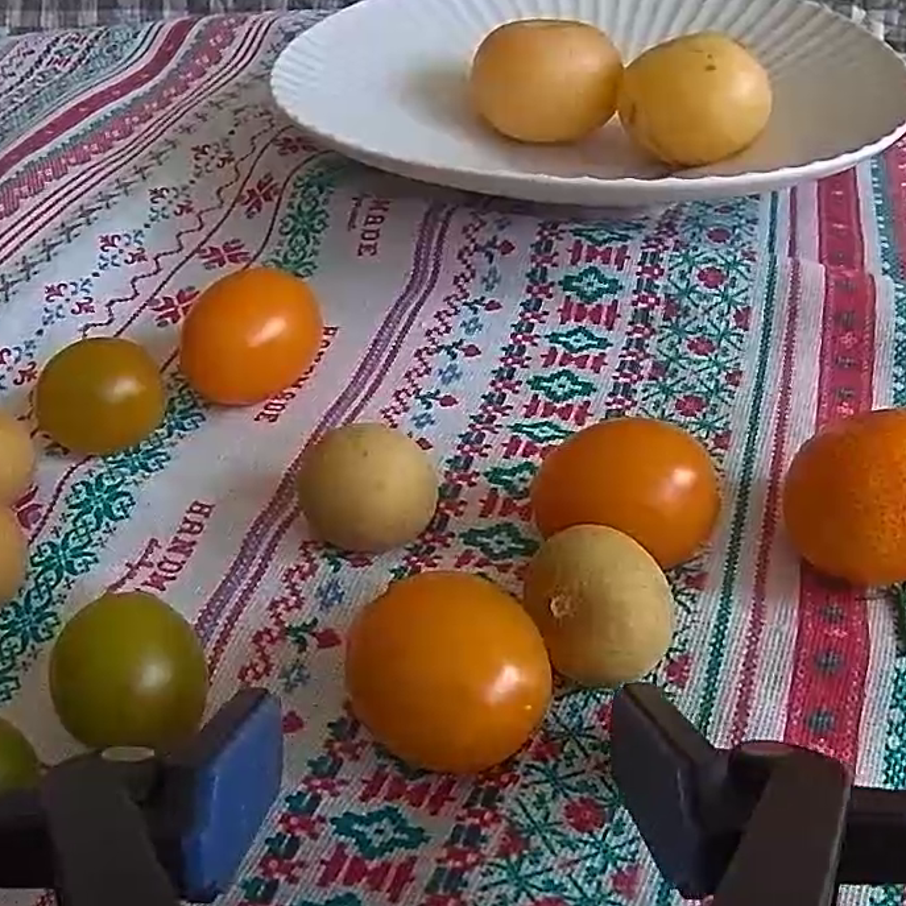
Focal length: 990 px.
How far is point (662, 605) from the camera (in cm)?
16.3
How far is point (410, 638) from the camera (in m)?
0.16
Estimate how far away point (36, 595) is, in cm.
20.0
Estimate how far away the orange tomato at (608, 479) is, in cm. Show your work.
Real size ≈ 3.5 cm
Opposite edges: (543, 461), (718, 510)
Size in pixels = √((718 − 543)² + (510 − 461)²) = 182 px
Depth = focal length × real size / size in pixels = 990 × 3.5 / 182 = 19.0 cm
